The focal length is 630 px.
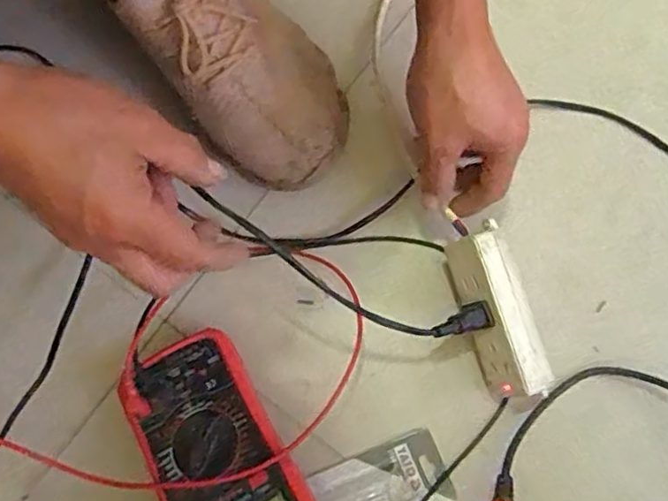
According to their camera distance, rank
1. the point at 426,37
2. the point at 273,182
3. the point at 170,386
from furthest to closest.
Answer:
the point at 273,182 > the point at 170,386 > the point at 426,37

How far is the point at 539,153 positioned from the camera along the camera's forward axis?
0.52 m

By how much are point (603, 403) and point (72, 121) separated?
0.42 metres

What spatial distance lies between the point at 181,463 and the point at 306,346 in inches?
4.98

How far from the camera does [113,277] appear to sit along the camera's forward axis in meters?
0.51

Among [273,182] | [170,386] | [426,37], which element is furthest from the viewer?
[273,182]

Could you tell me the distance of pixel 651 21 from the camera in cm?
55.3

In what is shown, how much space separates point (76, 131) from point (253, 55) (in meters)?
0.21

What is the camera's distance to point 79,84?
304mm

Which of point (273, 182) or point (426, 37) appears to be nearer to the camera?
point (426, 37)

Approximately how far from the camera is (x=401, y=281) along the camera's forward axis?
0.50 m

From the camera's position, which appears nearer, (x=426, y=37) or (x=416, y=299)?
(x=426, y=37)

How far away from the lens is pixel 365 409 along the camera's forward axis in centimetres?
48.1

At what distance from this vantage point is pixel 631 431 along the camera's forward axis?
0.48 m

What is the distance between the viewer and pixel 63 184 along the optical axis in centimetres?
29.9

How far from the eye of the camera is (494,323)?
0.45 metres

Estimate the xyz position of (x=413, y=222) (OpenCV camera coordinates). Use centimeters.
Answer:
(6.3, -2.3, 50.5)

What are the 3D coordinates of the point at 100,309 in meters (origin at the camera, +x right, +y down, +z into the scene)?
(-0.186, 0.047, 0.502)

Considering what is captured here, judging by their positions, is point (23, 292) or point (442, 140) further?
point (23, 292)

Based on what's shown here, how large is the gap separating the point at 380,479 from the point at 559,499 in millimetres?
136

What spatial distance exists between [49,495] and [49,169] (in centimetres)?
29.6

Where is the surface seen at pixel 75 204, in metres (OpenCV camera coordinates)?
(-0.124, -0.022, 0.304)

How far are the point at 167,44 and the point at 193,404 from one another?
256 millimetres
